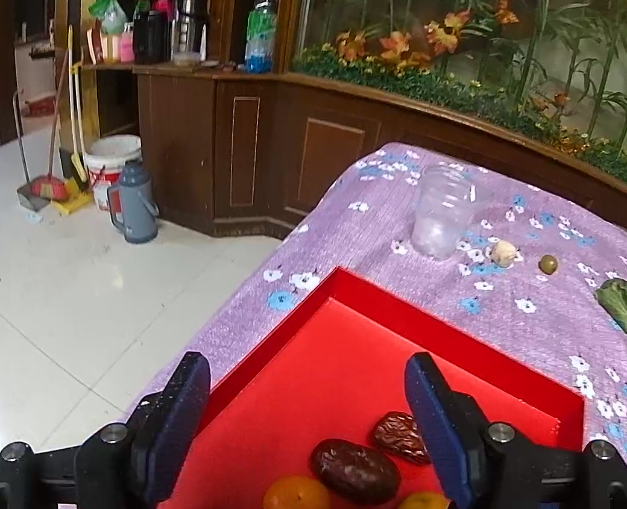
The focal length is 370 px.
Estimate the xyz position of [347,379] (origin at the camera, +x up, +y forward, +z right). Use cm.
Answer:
(-8.5, 24.4, 2.4)

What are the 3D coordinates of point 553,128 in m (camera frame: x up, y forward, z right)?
(0.466, 1.093, 0.879)

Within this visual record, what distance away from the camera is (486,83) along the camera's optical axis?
1.13m

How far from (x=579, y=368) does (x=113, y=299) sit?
1.41 meters

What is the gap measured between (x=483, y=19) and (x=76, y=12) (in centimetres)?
185.3

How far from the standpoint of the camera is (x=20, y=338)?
39.71 inches

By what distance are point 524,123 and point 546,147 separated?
0.380ft

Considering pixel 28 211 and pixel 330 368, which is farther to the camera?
pixel 28 211

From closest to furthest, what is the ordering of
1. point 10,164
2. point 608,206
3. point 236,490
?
point 236,490 < point 608,206 < point 10,164

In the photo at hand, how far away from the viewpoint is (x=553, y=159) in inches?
42.35

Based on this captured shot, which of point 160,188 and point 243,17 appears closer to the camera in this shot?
point 243,17

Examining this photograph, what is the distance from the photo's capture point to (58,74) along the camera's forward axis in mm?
1506

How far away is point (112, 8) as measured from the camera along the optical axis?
1.23 m

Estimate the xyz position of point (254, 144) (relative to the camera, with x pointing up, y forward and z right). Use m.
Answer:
(0.445, 1.437, -0.236)

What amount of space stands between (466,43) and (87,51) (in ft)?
5.48

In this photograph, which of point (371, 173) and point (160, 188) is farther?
point (160, 188)

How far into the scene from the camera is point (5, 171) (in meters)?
1.93

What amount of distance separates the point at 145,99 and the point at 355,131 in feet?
2.92

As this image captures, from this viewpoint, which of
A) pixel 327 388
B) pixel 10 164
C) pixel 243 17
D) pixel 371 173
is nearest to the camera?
pixel 327 388

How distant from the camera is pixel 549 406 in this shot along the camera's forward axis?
23.4 centimetres

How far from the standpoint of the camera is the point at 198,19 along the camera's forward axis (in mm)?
1362

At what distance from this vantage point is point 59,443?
776 millimetres

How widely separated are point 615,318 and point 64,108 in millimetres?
2250
